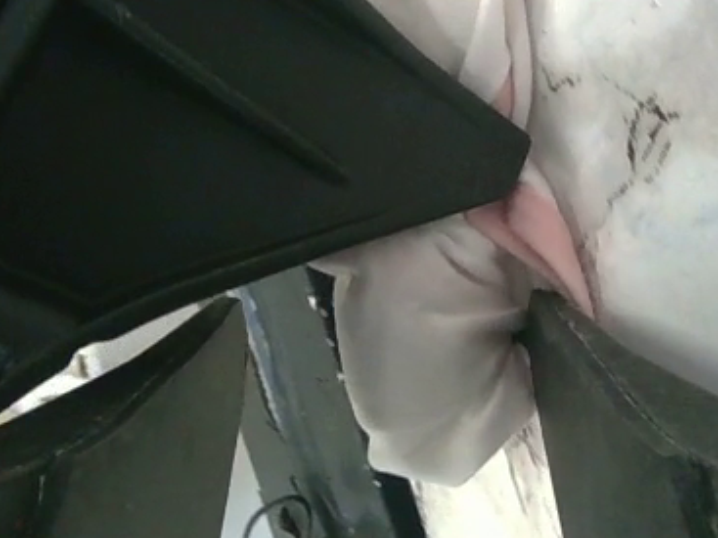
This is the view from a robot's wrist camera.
Which one is less deep in the scene, the spot at pixel (251, 323) or the spot at pixel (161, 484)? spot at pixel (161, 484)
Please give distance of the spot at pixel (161, 484) from the spot at pixel (96, 274). Give it in m. Digits only. 0.028
Nearer to camera: the spot at pixel (89, 507), or the spot at pixel (73, 135)? spot at pixel (89, 507)
distance from camera to the spot at pixel (695, 331)? Give it in m. Digits only. 0.121
